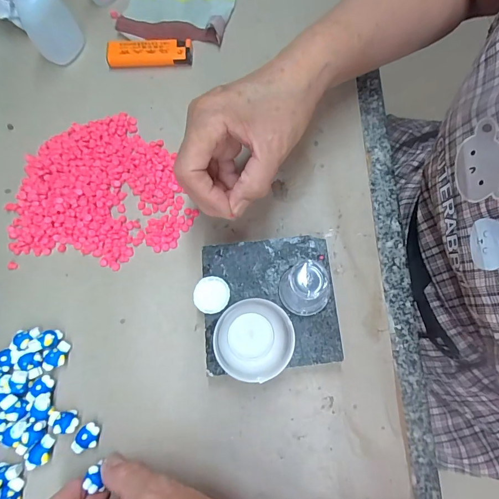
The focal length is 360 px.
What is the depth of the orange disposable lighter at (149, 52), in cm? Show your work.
Opposite edges: (106, 54), (192, 52)
Real size ≈ 8.3 cm
Size in the image = √((192 − 106)² + (54 − 52)²) = 86 px
Depth = focal length × real size / size in the image = 360 × 8.3 / 86 = 34.7 cm
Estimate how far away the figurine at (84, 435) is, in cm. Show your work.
Opposite edges: (96, 423), (74, 453)
Real size ≈ 2.6 cm
Size in the image = √((96 − 74)² + (453 − 423)²) = 37 px
Depth = focal length × real size / size in the image = 360 × 2.6 / 37 = 25.3 cm
